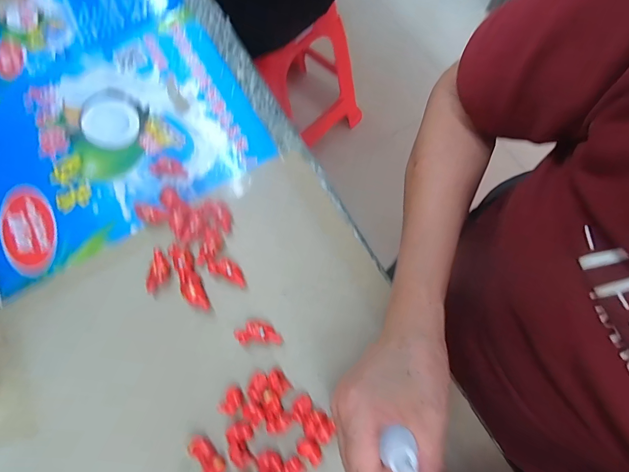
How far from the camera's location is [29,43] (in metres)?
0.436

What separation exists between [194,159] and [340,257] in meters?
0.185

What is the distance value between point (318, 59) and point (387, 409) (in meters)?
1.196

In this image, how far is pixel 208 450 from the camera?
0.253 meters

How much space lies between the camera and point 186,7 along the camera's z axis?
0.433m

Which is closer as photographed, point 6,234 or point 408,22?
point 6,234

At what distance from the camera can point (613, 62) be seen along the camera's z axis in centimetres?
16.1

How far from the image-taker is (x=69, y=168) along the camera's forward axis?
367 millimetres

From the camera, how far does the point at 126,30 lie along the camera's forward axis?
0.428m

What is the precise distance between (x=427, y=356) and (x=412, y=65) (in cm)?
152.9

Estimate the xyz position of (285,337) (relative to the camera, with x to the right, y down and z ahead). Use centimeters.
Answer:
(-2.5, 8.7, 28.5)

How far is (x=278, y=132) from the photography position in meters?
0.365

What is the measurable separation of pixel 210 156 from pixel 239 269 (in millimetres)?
129

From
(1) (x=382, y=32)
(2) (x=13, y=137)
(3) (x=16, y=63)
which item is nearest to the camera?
(2) (x=13, y=137)

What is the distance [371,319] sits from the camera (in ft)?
0.923

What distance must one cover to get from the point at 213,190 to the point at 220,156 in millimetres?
40

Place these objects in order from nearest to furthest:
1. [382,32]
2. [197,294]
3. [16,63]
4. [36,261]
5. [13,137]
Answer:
[197,294] → [36,261] → [13,137] → [16,63] → [382,32]

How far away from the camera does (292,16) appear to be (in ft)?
2.414

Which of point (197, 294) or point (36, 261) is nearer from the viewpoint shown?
point (197, 294)

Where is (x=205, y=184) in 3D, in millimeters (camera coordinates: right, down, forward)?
(-109, -52, 344)

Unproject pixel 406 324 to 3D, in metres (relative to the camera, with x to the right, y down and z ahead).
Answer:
(0.065, 0.062, 0.232)

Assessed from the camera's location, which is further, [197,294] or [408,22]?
[408,22]

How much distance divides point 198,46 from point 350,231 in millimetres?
286
